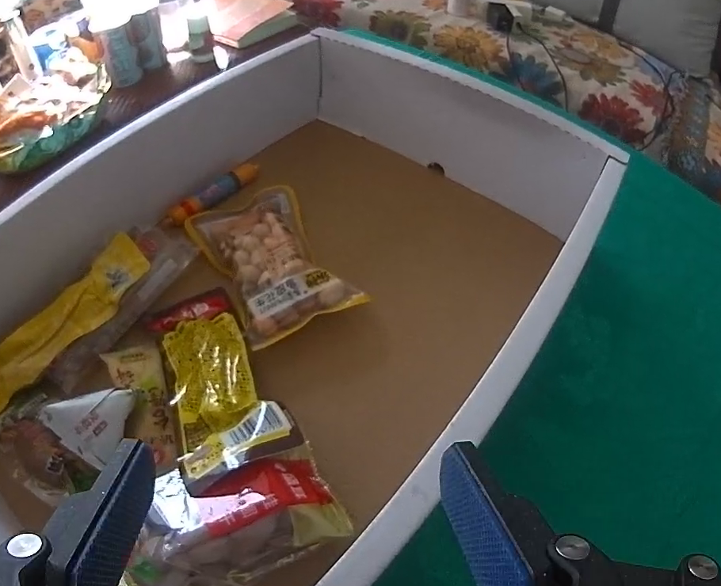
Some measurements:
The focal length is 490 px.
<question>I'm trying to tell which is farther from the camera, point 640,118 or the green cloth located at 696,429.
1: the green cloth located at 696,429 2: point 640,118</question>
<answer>2</answer>
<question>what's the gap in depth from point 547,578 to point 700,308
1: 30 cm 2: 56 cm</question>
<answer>1</answer>
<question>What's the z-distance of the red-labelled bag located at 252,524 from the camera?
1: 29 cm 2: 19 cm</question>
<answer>2</answer>
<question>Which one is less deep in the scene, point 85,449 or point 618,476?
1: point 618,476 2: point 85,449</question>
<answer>2</answer>
